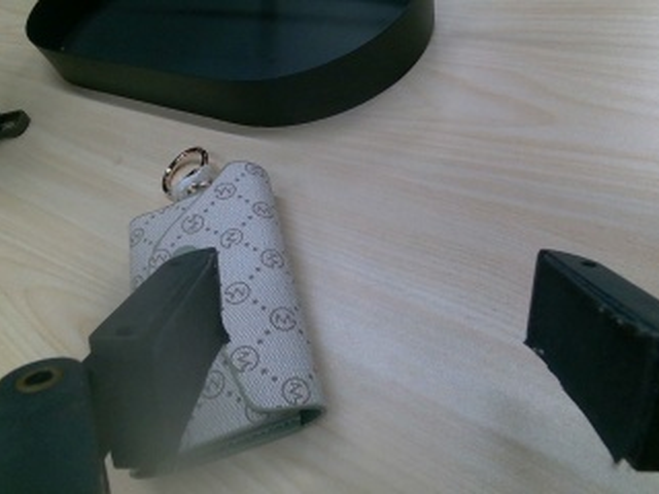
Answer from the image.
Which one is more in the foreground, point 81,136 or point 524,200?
point 524,200

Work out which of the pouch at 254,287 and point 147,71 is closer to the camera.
pouch at 254,287

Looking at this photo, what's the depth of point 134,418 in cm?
6.8

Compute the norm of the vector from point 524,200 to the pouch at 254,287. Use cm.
10.7

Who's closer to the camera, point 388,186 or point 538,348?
point 538,348

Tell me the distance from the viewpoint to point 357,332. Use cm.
16.0

